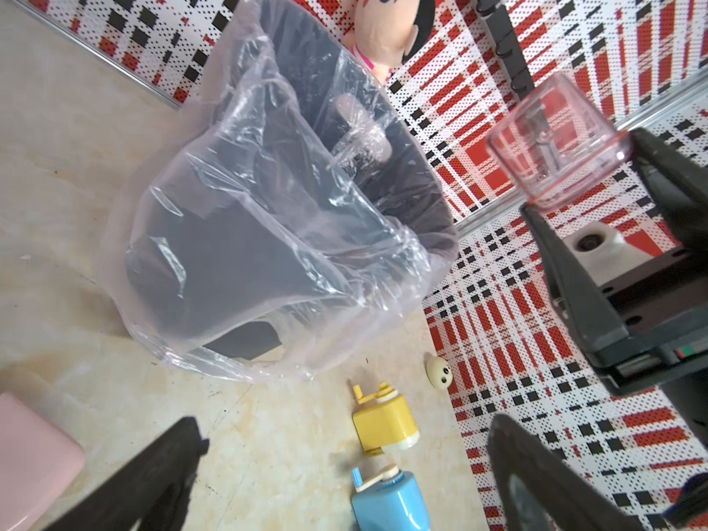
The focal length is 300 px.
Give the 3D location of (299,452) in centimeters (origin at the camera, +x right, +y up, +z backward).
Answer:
(-7.0, -22.1, -37.8)

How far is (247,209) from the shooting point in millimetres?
147

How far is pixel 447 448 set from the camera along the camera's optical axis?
636 mm

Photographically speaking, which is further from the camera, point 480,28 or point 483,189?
point 483,189

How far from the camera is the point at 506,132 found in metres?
0.184

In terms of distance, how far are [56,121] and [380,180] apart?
38.1 cm

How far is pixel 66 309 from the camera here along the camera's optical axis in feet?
0.867

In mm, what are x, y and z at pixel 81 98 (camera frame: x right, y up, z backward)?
(-350, 202, -367)

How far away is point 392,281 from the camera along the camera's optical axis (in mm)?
165

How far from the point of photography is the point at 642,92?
676mm

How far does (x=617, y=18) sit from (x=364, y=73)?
565 millimetres

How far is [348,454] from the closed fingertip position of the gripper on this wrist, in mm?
396

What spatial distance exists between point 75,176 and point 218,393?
0.915ft

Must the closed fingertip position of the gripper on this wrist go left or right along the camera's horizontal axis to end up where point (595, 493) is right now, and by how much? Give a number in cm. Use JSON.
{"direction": "right", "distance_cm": 5.5}

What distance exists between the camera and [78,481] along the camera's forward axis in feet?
0.735

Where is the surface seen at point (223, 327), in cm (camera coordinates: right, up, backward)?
(-7.5, -3.3, -16.9)

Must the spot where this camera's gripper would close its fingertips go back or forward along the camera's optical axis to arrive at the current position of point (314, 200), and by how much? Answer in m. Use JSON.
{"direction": "forward", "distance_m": 0.052}

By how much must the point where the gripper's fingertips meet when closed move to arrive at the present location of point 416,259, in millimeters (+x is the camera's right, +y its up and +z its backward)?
(38, 53, -70)

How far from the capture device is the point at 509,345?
777 millimetres

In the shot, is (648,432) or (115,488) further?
(648,432)

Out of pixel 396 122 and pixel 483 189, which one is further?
pixel 483 189

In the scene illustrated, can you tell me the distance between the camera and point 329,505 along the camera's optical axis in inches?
14.77

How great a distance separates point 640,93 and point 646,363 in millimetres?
816

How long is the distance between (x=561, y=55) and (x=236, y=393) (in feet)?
2.540

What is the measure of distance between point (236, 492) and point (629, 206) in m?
0.910

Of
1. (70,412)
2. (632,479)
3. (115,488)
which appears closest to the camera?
(115,488)

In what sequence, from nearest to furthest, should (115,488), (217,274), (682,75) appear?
(115,488) → (217,274) → (682,75)
